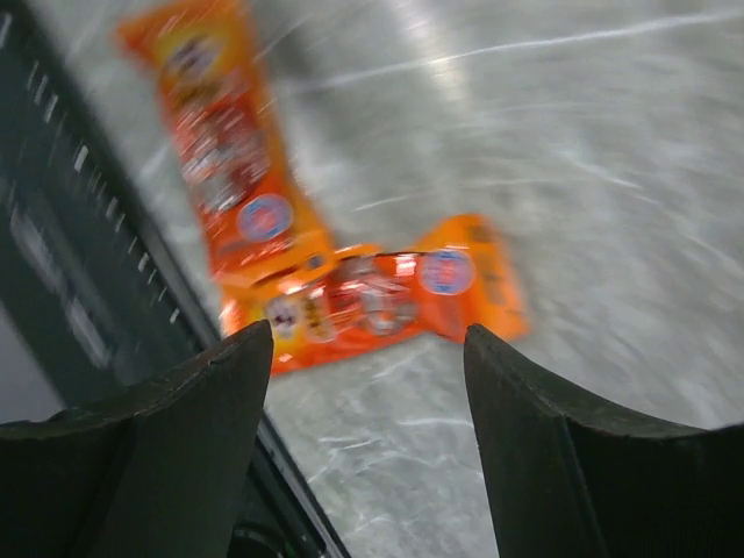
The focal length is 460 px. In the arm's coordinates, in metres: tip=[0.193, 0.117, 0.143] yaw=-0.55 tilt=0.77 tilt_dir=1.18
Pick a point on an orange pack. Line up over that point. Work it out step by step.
Orange pack: pixel (453, 281)
Going straight down, the gripper lands at: (402, 288)
Error right in the picture ≈ 0.028 m
Error up in the picture ≈ 0.003 m
Picture right, in the arm's axes = (cos(yaw), sin(yaw)) = (cos(-0.55), sin(-0.55)) = (0.853, -0.523)
Picture up, in the arm's axes = (-sin(yaw), cos(yaw)) = (0.523, 0.853)
Move = error right × picture right + error up × picture up = 0.028 × (0.853, -0.523) + 0.003 × (0.523, 0.853) = (0.025, -0.012) m
Goal = tip + move = (0.193, 0.117) + (0.025, -0.012) = (0.218, 0.105) m
Distance to move = √(0.025² + (-0.012)²) = 0.028 m
Lined up before moving (within 0.02 m)? 0.028 ≥ 0.02, so no
